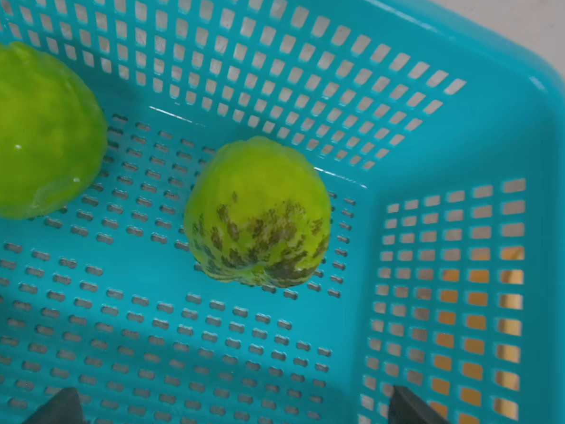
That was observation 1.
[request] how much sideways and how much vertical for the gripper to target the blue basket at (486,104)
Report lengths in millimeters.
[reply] Right: 125mm, then up: 62mm
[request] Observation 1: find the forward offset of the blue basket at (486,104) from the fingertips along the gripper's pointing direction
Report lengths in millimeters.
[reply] Approximately 105mm
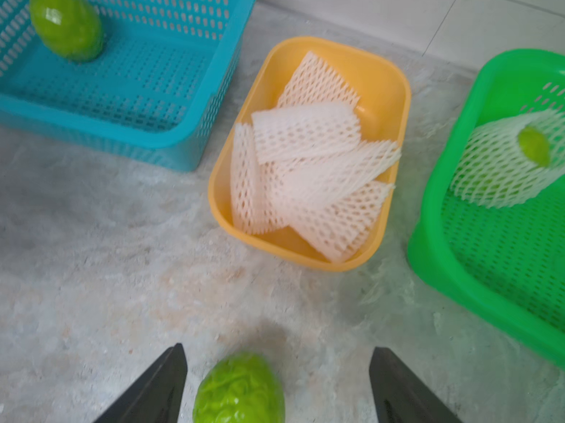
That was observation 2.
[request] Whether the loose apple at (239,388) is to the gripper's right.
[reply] No
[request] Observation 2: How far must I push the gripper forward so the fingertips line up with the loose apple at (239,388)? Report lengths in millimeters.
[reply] Approximately 48mm
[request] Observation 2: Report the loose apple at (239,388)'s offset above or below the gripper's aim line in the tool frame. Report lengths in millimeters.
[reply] Down: 99mm
